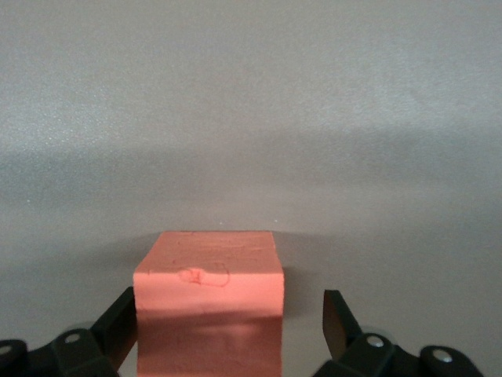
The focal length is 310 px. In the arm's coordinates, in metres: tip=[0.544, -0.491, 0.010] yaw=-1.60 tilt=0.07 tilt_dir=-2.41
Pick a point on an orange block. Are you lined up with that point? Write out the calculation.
Orange block: at (209, 287)
Where the gripper would land: (234, 306)
Error right in the picture ≈ -0.008 m
Error up in the picture ≈ 0.033 m
Picture right, in the arm's axes = (cos(yaw), sin(yaw)) = (cos(-1.60), sin(-1.60)) = (-0.029, -1.000)
Picture up, in the arm's axes = (-sin(yaw), cos(yaw)) = (1.000, -0.029)
Move = error right · picture right + error up · picture up = -0.008 · (-0.029, -1.000) + 0.033 · (1.000, -0.029) = (0.033, 0.007) m
Goal = tip + move = (0.544, -0.491) + (0.033, 0.007) = (0.577, -0.484) m
Distance to move = √(0.033² + 0.007²) = 0.034 m
Lined up (within 0.02 m)? 0.034 ≥ 0.02, so no
